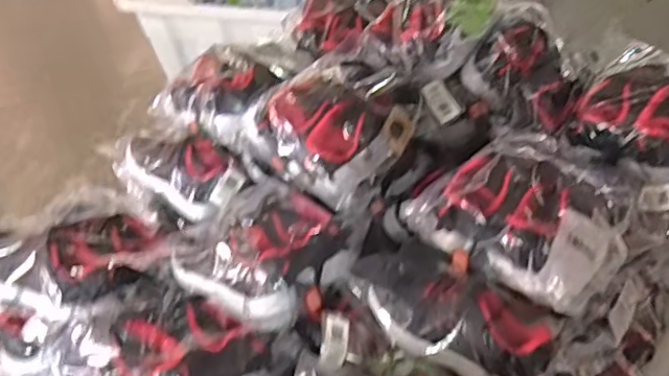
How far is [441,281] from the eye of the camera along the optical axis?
0.608m

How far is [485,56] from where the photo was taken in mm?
776

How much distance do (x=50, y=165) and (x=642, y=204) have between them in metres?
2.253

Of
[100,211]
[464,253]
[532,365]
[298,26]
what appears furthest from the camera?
[298,26]

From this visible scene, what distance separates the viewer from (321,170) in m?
0.666

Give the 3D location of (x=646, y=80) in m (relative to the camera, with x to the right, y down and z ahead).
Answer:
(0.367, -0.126, 0.723)

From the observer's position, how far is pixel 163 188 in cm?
80.5

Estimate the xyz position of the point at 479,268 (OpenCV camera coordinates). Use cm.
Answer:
(14.5, 8.1, 61.6)

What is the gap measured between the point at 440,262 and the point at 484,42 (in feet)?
1.019

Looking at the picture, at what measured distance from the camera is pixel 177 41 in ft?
5.824

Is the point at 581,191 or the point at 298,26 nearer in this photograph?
the point at 581,191

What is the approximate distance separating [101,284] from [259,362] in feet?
0.681

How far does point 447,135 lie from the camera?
0.815 metres

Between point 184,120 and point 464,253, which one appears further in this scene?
point 184,120

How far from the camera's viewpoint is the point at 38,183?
2.251 metres

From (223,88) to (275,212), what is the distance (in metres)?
0.196

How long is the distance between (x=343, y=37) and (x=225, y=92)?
194mm

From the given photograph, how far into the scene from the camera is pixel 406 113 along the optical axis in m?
0.740

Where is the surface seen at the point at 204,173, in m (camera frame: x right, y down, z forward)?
(-0.168, -0.018, 0.790)

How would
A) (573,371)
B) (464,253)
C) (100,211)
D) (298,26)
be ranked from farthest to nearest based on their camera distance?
(298,26) > (100,211) > (573,371) > (464,253)

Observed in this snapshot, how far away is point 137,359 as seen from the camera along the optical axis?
1.864 feet

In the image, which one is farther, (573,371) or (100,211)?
(100,211)

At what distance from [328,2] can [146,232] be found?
44.0 centimetres
